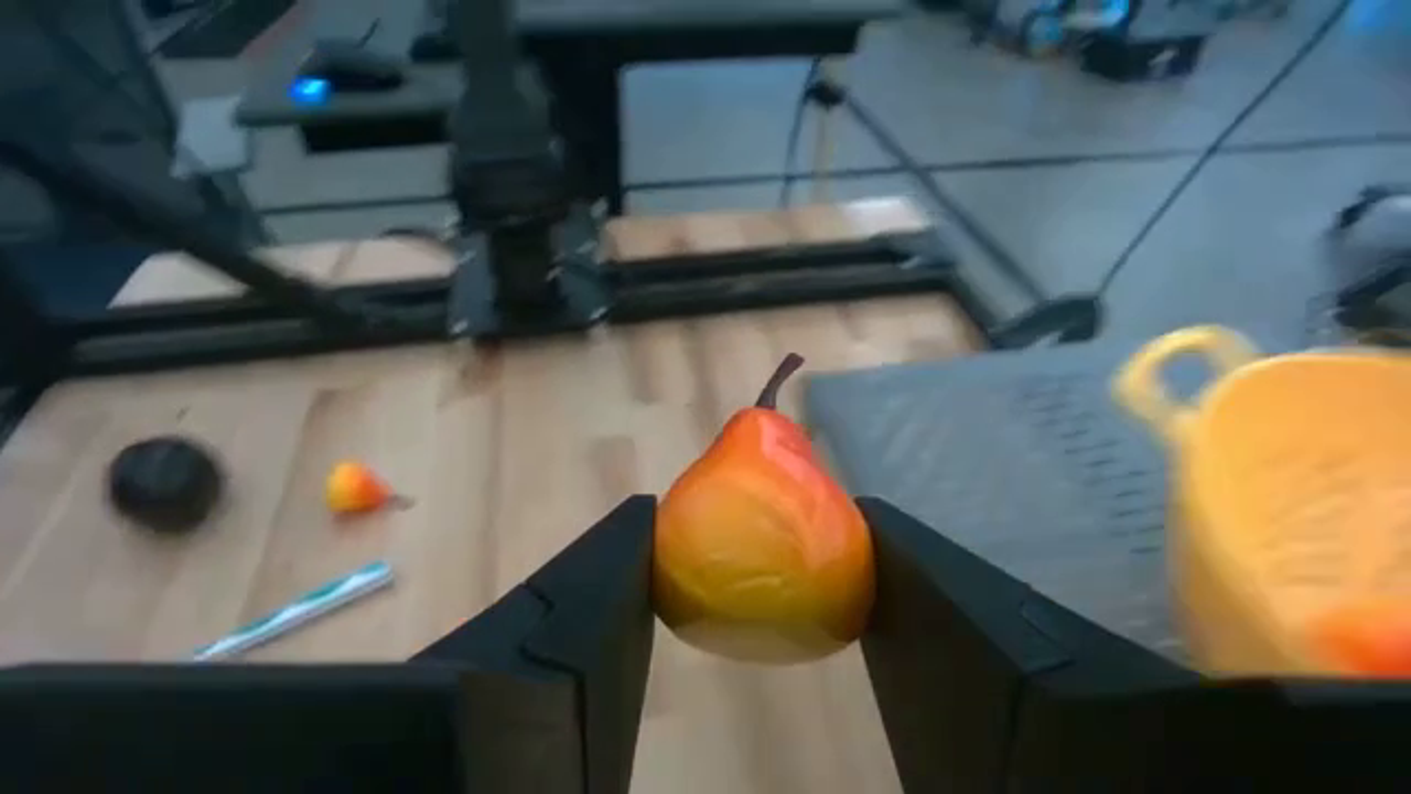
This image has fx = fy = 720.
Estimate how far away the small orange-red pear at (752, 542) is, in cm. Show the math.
Actual span ≈ 3.1 cm
Opposite edges: (712, 443), (799, 660)
Span in the image = √((799 - 712)² + (660 - 443)²) = 234 px
Distance from the camera = focal length × actual span / span in the image = 720 × 3.1 / 234 = 9.5 cm
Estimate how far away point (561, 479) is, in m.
0.472
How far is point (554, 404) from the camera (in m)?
0.527
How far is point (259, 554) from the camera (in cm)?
42.4
